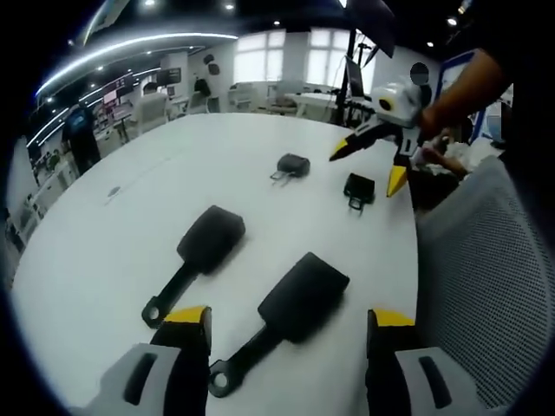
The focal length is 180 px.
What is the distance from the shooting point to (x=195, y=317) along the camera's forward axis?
88mm

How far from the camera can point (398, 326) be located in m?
0.074

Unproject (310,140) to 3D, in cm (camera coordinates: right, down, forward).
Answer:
(7.2, -23.8, 49.6)

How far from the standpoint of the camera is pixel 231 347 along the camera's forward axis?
0.436 ft

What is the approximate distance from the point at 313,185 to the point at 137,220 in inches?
12.61

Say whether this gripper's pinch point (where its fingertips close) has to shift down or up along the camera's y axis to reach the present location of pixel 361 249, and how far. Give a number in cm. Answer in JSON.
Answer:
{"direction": "up", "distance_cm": 2.4}

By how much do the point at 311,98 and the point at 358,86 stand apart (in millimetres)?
1457

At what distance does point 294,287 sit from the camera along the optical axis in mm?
152

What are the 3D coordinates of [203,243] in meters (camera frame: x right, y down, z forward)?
(-0.089, 0.023, 0.182)

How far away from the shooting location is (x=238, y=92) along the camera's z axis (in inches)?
150.86

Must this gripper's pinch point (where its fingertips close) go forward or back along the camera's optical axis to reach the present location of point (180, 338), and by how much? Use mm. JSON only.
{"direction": "back", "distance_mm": 49}

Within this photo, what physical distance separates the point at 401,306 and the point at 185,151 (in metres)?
0.585

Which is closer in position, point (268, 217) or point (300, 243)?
point (300, 243)

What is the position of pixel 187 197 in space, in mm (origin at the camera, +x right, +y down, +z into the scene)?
(-171, -44, 285)

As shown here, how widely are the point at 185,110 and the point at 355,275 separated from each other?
3678 millimetres

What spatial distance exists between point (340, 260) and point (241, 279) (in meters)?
0.115

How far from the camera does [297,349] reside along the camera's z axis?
13.5 centimetres

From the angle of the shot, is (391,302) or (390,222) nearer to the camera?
(391,302)

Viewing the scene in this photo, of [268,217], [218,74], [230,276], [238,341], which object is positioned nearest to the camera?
[238,341]

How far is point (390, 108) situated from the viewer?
0.686 ft

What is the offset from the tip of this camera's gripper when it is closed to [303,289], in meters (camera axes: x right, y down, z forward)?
(0.012, -0.001, 0.034)

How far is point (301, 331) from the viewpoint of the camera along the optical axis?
12.9 cm

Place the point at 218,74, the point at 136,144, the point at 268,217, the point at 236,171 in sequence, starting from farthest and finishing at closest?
the point at 218,74, the point at 136,144, the point at 236,171, the point at 268,217

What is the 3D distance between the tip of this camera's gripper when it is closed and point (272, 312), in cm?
3.0

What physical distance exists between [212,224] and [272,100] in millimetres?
4663

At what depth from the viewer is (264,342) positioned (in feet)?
0.453
